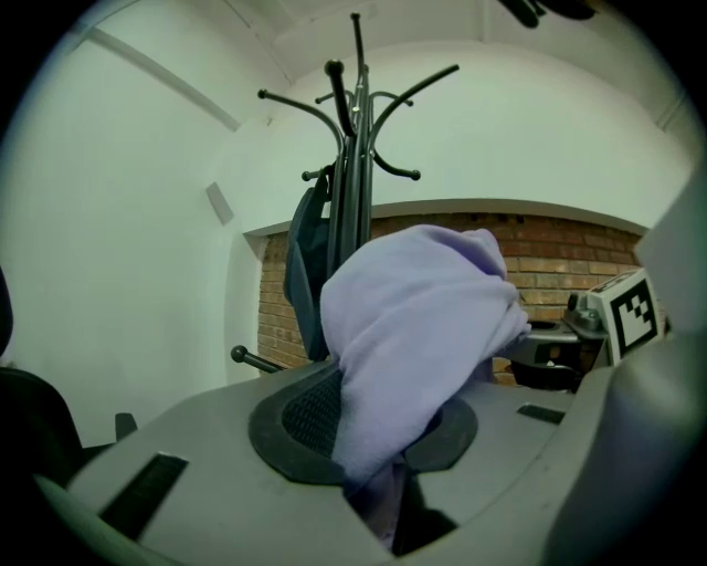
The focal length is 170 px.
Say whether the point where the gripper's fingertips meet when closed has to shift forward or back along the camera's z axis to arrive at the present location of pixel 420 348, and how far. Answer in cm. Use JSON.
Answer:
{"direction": "back", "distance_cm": 3.1}

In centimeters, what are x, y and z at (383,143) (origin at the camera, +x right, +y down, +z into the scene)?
(10.3, -52.5, 52.0)

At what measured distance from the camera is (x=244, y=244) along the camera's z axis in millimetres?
799

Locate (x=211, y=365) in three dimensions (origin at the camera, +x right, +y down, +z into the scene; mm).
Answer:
(-730, 422, 630)

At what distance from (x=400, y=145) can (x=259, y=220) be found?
2.303ft

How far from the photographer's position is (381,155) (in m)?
0.517

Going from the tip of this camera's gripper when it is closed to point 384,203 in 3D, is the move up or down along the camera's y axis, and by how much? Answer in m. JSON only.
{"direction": "up", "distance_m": 0.301}

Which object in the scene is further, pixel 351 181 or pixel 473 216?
pixel 473 216

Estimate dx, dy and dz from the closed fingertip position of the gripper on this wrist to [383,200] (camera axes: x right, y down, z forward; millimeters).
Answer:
(79, -312, 386)

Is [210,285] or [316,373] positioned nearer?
[316,373]

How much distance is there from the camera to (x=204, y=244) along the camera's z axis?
685mm

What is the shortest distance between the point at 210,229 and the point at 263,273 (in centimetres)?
38.8

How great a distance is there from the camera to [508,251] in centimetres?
45.9

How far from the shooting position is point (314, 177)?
0.289m

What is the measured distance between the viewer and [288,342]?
2.466 ft

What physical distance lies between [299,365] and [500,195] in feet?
3.302

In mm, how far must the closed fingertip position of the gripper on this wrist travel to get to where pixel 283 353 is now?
809

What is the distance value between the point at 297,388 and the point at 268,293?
88.7cm

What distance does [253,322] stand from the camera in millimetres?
832

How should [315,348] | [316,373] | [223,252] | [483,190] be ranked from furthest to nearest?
[223,252] → [483,190] → [315,348] → [316,373]

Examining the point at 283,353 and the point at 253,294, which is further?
the point at 253,294

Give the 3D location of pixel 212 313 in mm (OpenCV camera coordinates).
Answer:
(-731, 161, 685)

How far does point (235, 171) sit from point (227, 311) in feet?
2.549

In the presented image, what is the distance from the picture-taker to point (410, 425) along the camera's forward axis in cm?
6.4

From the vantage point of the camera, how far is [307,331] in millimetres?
174

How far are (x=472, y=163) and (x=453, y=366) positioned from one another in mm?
620

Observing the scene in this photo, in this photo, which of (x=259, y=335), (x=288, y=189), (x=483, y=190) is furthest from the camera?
(x=259, y=335)
